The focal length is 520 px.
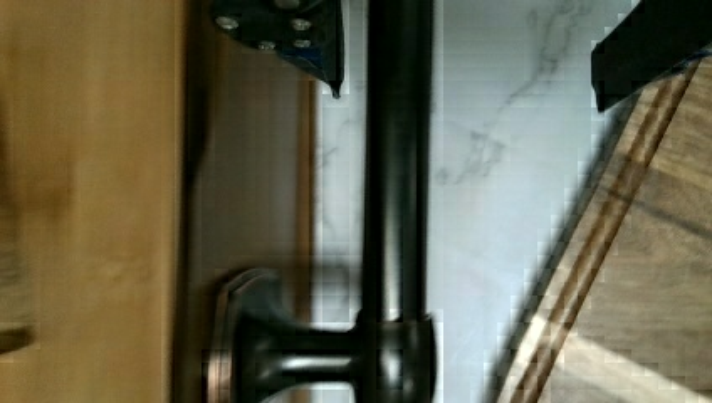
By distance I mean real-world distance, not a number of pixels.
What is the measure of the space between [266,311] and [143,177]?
0.202 ft

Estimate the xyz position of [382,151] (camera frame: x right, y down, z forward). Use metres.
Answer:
(0.006, -0.014, 0.159)

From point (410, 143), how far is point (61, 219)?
0.314ft

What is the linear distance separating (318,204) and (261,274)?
7.5 cm

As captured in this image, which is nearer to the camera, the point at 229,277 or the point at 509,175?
the point at 229,277

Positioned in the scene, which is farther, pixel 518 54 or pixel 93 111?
pixel 518 54

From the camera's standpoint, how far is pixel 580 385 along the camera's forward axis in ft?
0.681

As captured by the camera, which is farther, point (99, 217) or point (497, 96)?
point (497, 96)

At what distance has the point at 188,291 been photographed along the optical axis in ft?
0.423

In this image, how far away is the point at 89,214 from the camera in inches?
4.86

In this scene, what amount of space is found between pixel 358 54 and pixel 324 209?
0.244 feet

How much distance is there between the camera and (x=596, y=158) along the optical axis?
8.79 inches

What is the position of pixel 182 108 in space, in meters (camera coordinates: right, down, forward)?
(-0.043, -0.021, 0.123)

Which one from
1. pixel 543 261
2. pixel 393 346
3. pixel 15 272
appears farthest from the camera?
pixel 543 261

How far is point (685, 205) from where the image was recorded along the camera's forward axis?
0.672 feet

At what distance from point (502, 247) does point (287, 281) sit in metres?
0.095

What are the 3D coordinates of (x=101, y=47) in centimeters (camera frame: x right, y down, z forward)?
(-6.3, -3.6, 12.6)

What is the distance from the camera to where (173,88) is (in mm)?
122

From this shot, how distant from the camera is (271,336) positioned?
0.156 meters

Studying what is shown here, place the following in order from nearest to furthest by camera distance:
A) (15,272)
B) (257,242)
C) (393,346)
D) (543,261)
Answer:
1. (15,272)
2. (393,346)
3. (257,242)
4. (543,261)

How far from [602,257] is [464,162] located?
6.9cm

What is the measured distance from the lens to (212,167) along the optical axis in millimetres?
141

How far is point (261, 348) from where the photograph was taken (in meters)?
0.153
